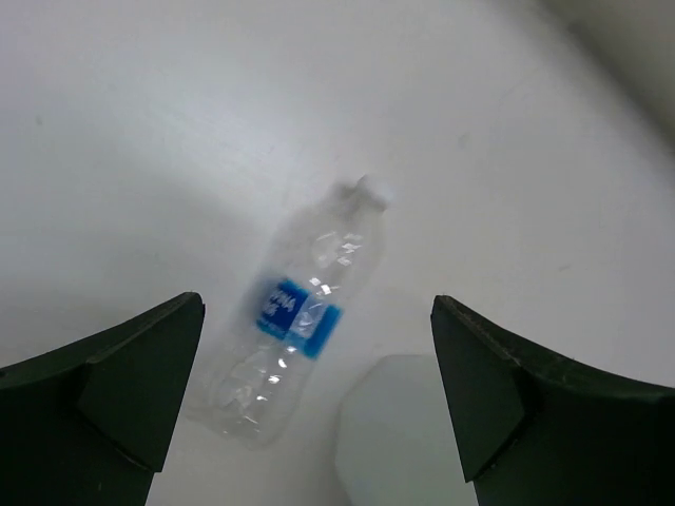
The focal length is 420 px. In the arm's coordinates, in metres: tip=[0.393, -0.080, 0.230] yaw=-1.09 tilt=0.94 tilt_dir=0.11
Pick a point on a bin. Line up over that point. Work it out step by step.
Bin: at (401, 432)
Spot straight below the gripper: (213, 270)
Offset right in the image ~ 0.180 m
Offset up in the image ~ -0.167 m
Image right, in the arm's axes = (cos(yaw), sin(yaw)) = (cos(-1.09), sin(-1.09)) = (0.462, -0.887)
Image up, in the arm's axes = (-sin(yaw), cos(yaw)) = (0.887, 0.462)
Move = offset right * image right + offset up * image up = 0.180 * (0.462, -0.887) + (-0.167) * (0.887, 0.462) = (-0.065, -0.237) m
Goal = tip + move = (0.393, -0.080) + (-0.065, -0.237) = (0.328, -0.317) m
Distance to move = sqrt((-0.065)**2 + (-0.237)**2) = 0.246 m
Already lined up (within 0.02 m)? 0.246 >= 0.02, so no
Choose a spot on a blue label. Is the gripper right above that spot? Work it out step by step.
Blue label: at (301, 316)
Spot straight below the gripper: (213, 270)
Offset right in the image ~ 0.052 m
Offset up in the image ~ -0.032 m
Image right, in the arm's axes = (cos(yaw), sin(yaw)) = (cos(-1.09), sin(-1.09)) = (0.462, -0.887)
Image up, in the arm's axes = (-sin(yaw), cos(yaw)) = (0.887, 0.462)
Move = offset right * image right + offset up * image up = 0.052 * (0.462, -0.887) + (-0.032) * (0.887, 0.462) = (-0.004, -0.061) m
Goal = tip + move = (0.393, -0.080) + (-0.004, -0.061) = (0.389, -0.141) m
Distance to move = sqrt((-0.004)**2 + (-0.061)**2) = 0.061 m
Lined up (within 0.02 m)? 0.061 >= 0.02, so no
